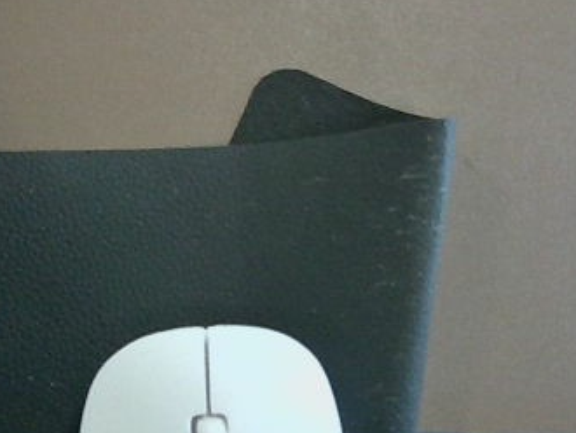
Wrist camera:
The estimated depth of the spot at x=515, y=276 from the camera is 21.3 cm.
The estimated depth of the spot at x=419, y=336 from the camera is 20.1 cm.
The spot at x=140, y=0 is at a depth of 20.8 cm.
